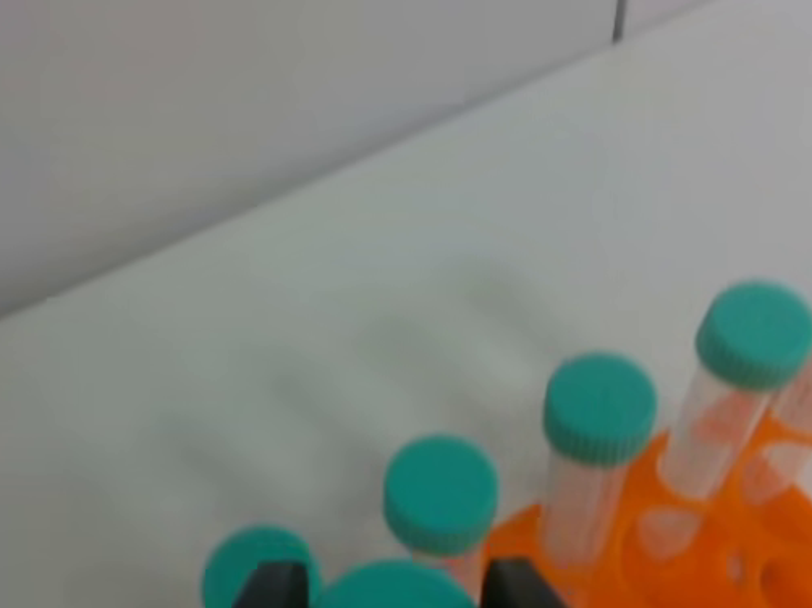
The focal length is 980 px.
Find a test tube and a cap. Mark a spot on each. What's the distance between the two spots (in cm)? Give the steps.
Test tube: at (599, 403), depth ≈ 18.1 cm
Cap: at (757, 332), depth ≈ 18.8 cm
Gap in the image plane ≈ 3.4 cm
Depth gap = 18.8 − 18.1 = 0.7 cm
Distance = √(gap in the image plane² + depth gap²) = √(3.4² + 0.7²) = 3.5 cm
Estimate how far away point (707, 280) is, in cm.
35.0
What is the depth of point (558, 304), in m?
0.348
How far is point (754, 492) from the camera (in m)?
0.278
